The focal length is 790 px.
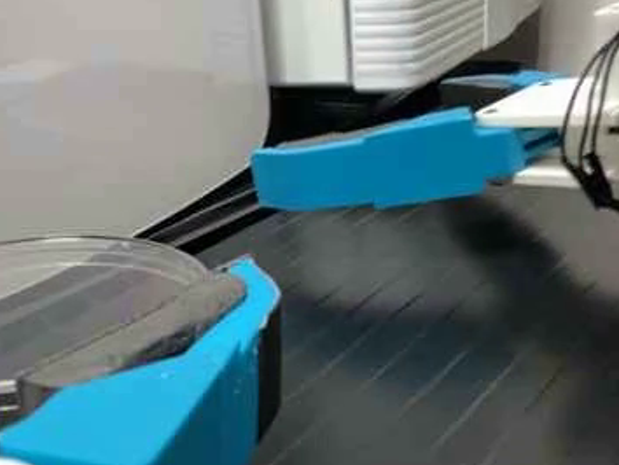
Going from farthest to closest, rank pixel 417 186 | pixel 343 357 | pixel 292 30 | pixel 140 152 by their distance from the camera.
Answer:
pixel 292 30 → pixel 140 152 → pixel 417 186 → pixel 343 357

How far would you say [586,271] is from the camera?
33.1 cm

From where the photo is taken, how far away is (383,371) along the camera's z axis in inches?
10.53

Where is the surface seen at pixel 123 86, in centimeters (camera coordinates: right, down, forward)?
(-8.6, -6.8, 35.8)

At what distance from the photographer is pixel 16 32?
0.304 meters

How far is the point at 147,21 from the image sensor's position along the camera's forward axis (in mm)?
364

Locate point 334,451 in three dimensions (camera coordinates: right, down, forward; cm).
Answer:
(0.7, 6.3, 23.1)

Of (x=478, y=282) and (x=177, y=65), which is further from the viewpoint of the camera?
(x=177, y=65)

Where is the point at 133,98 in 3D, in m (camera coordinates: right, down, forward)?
(-0.083, -0.063, 0.365)

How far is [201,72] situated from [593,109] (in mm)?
199

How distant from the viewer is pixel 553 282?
32.3 centimetres

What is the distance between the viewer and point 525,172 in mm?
321

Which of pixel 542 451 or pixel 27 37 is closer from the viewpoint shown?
pixel 542 451

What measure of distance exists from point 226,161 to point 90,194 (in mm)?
104

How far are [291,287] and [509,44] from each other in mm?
517

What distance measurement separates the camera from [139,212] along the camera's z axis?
38.1cm

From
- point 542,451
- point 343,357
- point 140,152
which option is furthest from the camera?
point 140,152

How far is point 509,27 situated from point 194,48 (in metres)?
0.295

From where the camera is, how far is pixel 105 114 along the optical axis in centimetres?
35.1

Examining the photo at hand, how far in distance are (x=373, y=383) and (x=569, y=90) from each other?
6.09 inches

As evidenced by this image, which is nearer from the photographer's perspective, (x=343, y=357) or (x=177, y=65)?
(x=343, y=357)

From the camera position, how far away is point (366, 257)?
350 millimetres

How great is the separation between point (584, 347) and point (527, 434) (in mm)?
55
